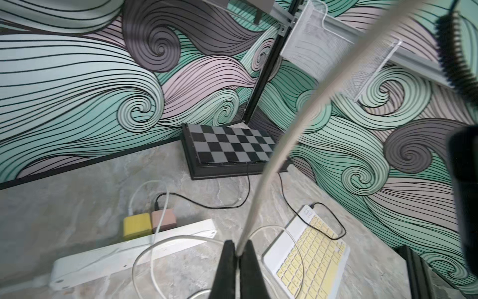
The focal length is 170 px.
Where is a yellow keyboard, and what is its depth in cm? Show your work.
Pixel: (324, 253)
Opposite edges: (272, 246), (339, 281)
Apparent size = sqrt((339 - 272)**2 + (281 - 246)**2) = 76 px
True size ~ 17.2 cm
Distance = focal length * true size / apparent size = 170 * 17.2 / 76 = 38.5 cm
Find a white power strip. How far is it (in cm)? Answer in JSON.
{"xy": [87, 266], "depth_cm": 21.8}
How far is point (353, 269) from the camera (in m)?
0.42
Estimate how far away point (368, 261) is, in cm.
45.7
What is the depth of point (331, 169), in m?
0.64
